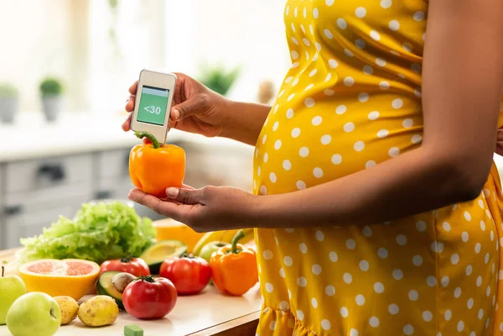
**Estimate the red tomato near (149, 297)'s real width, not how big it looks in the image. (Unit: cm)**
roughly 7.7 centimetres

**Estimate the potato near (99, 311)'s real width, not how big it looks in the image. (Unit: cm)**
roughly 4.3 centimetres

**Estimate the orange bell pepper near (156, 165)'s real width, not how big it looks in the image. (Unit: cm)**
roughly 8.7 centimetres

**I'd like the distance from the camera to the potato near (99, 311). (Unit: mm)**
roughly 1431 millimetres

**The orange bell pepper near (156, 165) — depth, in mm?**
roughly 1307 millimetres

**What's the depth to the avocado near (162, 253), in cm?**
roughly 171.9 centimetres

